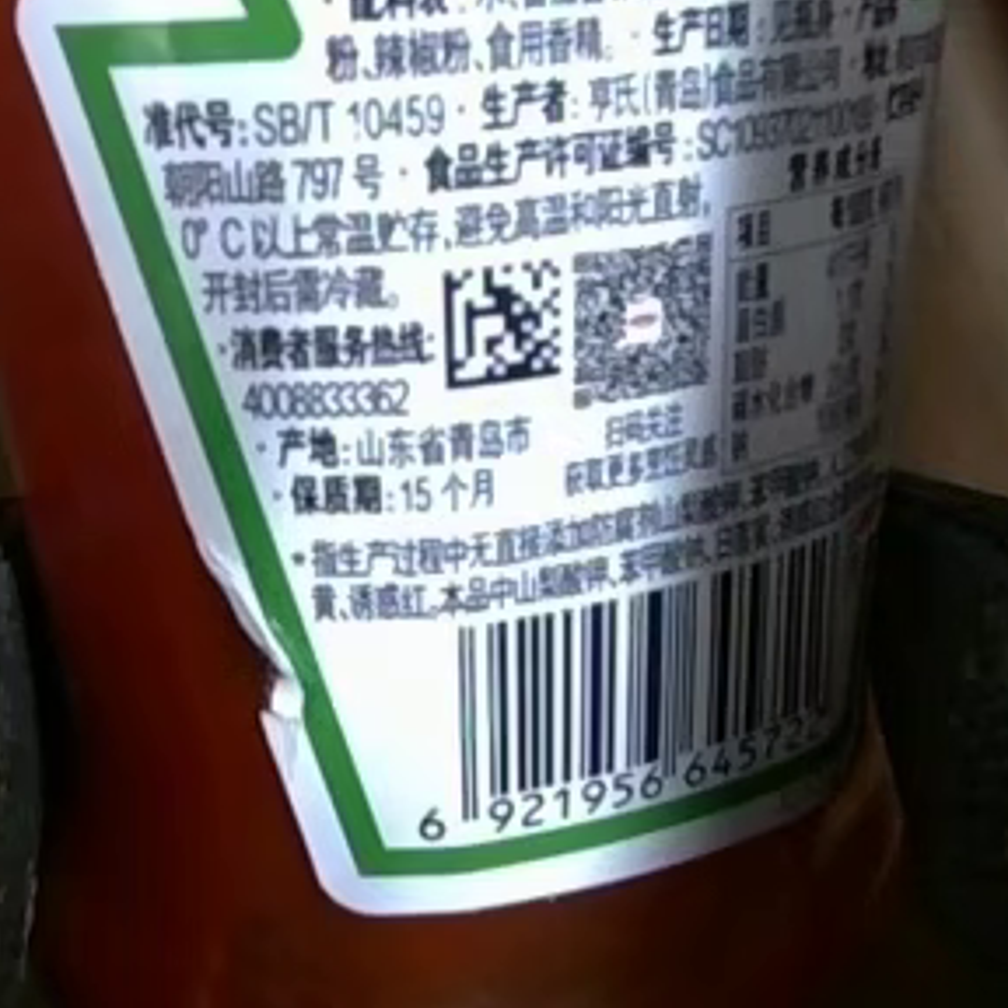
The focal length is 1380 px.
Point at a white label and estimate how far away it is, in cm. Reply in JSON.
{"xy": [491, 145], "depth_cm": 6.2}
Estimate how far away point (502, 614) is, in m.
0.07
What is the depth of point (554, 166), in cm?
6.3
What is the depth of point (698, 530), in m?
0.07
